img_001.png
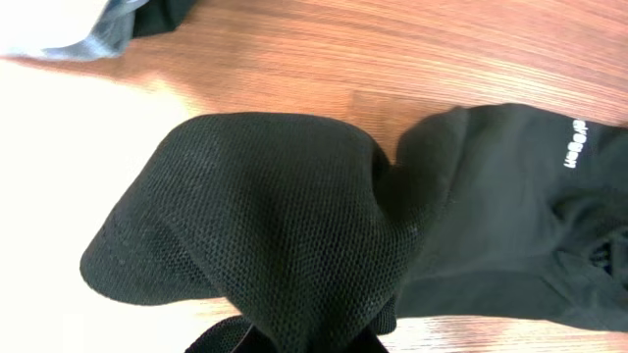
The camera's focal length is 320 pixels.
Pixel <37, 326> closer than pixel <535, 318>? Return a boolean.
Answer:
true
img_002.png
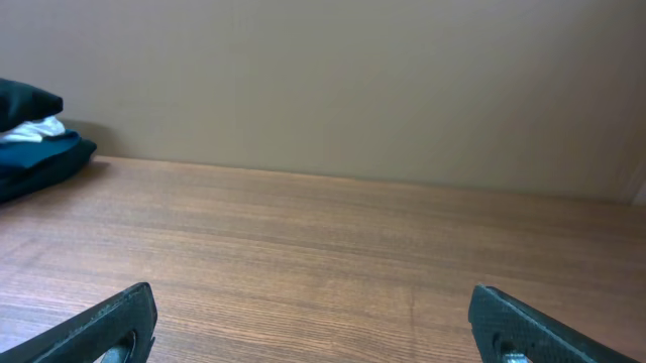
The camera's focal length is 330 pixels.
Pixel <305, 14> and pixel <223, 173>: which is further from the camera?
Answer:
pixel <223, 173>
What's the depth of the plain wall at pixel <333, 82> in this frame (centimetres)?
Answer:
~56.2 cm
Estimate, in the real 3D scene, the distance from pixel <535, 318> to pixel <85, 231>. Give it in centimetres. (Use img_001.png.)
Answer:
~41.5 cm
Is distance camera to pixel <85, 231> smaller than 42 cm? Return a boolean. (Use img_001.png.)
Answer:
true
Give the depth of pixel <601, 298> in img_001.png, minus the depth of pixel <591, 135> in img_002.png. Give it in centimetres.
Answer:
-22.2 cm
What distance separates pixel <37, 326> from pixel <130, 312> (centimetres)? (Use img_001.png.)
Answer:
~5.6 cm
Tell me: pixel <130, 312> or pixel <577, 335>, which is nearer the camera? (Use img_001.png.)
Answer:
pixel <130, 312>
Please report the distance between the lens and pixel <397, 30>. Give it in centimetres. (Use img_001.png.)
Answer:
~26.0 cm
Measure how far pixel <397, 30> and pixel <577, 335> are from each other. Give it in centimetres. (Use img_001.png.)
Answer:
~38.8 cm
